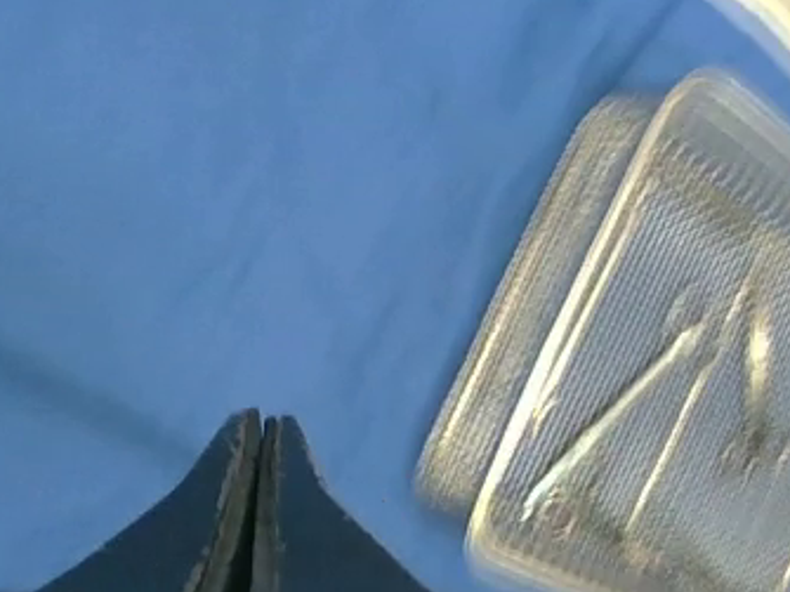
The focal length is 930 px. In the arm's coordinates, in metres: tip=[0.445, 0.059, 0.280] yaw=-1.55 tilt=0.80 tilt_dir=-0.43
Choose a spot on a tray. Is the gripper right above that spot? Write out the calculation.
Tray: at (531, 317)
Going straight down, the gripper lands at: (43, 256)
Gap right in the image ≈ 0.218 m
Gap up in the image ≈ -0.033 m
Image right, in the arm's axes = (cos(yaw), sin(yaw)) = (cos(-1.55), sin(-1.55)) = (0.021, -1.000)
Image up, in the arm's axes = (-sin(yaw), cos(yaw)) = (1.000, 0.021)
Move = gap right × image right + gap up × image up = 0.218 × (0.021, -1.000) + (-0.033) × (1.000, 0.021) = (-0.028, -0.219) m
New position = tip + move = (0.445, 0.059) + (-0.028, -0.219) = (0.417, -0.160) m
Length of the move = √((-0.028)² + (-0.219)²) = 0.221 m
Lined up (within 0.02 m)? 0.221 ≥ 0.02, so no
